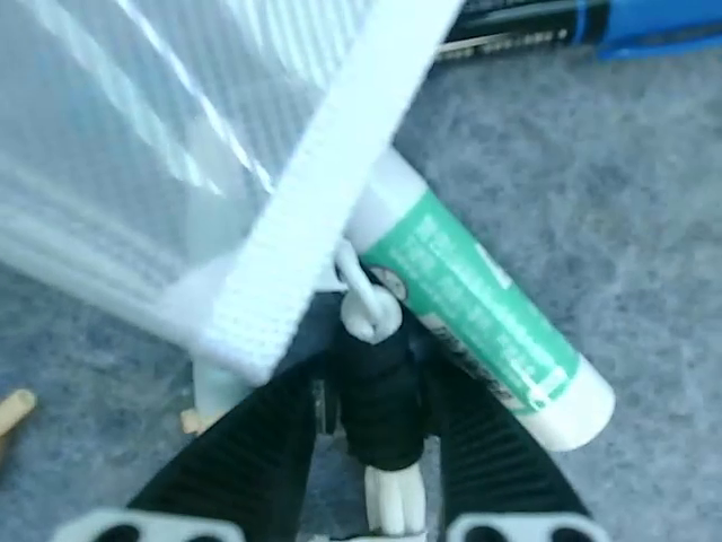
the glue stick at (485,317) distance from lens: 10.1 cm
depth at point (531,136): 10.7 cm
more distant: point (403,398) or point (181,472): point (403,398)
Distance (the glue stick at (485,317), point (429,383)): 1.9 cm
